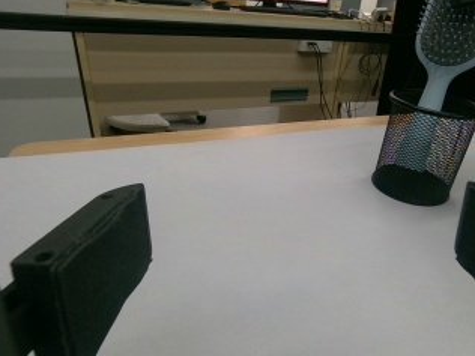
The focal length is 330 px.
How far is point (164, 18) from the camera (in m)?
1.184
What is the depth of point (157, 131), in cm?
188.2
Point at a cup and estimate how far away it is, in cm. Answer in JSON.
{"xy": [427, 134], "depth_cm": 30.0}
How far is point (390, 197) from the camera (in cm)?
34.1
